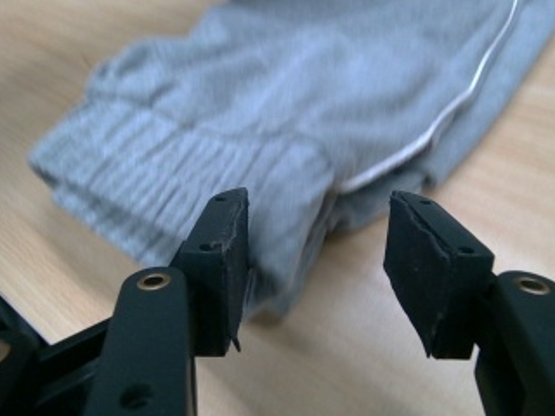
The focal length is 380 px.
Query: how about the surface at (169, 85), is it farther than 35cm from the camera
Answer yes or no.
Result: no
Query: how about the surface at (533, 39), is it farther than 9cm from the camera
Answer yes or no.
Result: yes
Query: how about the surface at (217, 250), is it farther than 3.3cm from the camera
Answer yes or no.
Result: yes
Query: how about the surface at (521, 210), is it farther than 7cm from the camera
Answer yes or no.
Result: yes
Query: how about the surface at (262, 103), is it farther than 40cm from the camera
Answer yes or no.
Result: no
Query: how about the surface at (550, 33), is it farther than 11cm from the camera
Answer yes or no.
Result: yes
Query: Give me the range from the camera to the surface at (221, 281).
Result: 7.4cm
